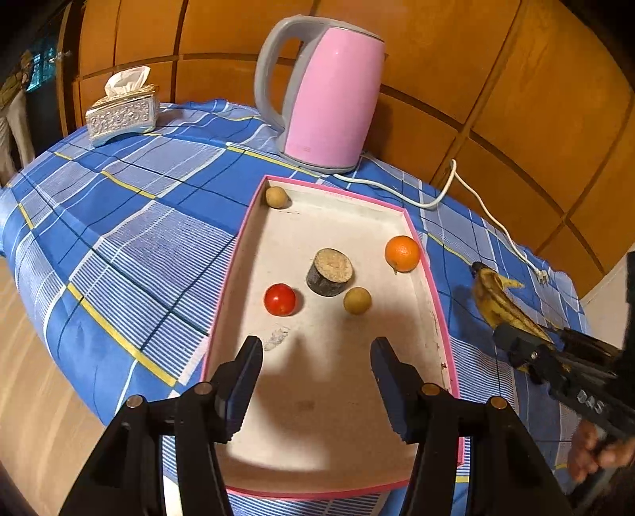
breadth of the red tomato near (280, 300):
2.5cm
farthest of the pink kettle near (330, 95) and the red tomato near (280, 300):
the pink kettle
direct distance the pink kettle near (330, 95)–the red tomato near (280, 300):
27.7cm
